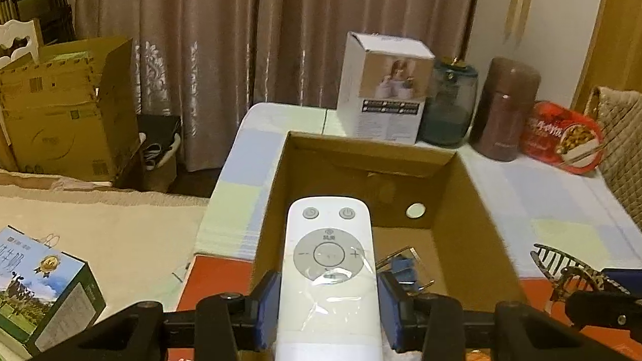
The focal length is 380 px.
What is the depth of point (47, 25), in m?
1.233
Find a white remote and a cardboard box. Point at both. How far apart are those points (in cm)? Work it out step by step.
White remote: at (328, 333), depth: about 13.4 cm
Cardboard box: at (387, 72), depth: about 63.2 cm
Offset across the image: about 27.1 cm
Depth offset = 63.2 - 13.4 = 49.8 cm
Distance = sqrt(offset across the image^2 + depth offset^2) = sqrt(27.1^2 + 49.8^2) = 56.7 cm
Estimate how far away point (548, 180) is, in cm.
68.8
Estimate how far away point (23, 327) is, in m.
0.429
